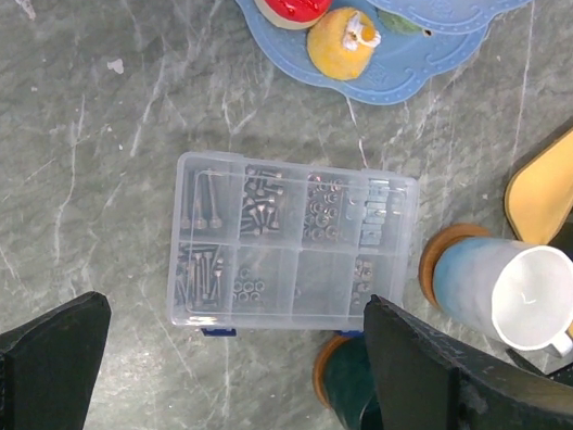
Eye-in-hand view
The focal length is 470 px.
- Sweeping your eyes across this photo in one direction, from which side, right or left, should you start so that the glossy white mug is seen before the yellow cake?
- Right.
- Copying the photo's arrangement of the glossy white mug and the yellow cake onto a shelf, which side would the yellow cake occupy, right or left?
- Left.
